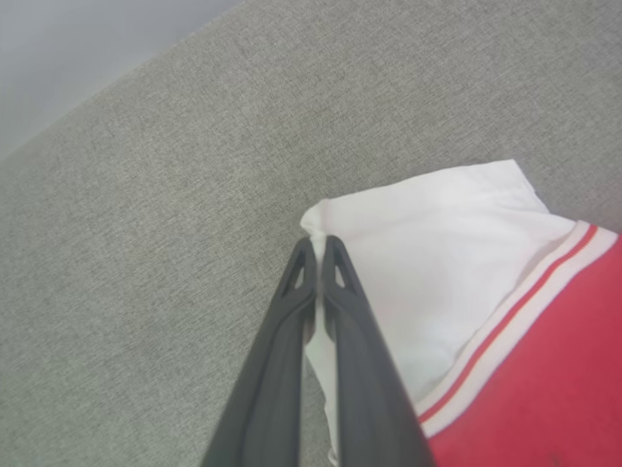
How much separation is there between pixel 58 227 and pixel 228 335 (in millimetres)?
113

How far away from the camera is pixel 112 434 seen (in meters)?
0.16

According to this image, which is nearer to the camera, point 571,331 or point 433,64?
point 571,331

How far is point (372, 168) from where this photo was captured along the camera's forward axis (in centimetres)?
16.4

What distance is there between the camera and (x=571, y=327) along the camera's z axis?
145 mm

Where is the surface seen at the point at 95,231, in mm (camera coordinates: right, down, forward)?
(-115, -1, 176)

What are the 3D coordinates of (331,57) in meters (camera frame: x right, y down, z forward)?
(0.011, -0.099, 0.176)

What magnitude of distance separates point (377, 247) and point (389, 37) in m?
0.12

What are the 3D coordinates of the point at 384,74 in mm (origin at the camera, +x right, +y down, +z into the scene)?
(40, -87, 170)

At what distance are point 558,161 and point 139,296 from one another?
0.23 meters

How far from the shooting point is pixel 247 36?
0.18 meters

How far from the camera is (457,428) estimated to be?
14.3cm

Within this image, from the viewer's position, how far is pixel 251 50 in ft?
0.60

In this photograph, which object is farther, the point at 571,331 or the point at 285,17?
the point at 285,17

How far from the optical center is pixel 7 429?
168 mm

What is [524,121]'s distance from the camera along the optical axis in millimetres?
159

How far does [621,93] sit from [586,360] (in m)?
0.14

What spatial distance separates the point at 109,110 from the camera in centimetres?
18.8

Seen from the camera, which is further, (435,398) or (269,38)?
(269,38)

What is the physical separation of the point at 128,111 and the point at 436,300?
0.647ft

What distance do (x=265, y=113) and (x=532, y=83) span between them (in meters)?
0.15
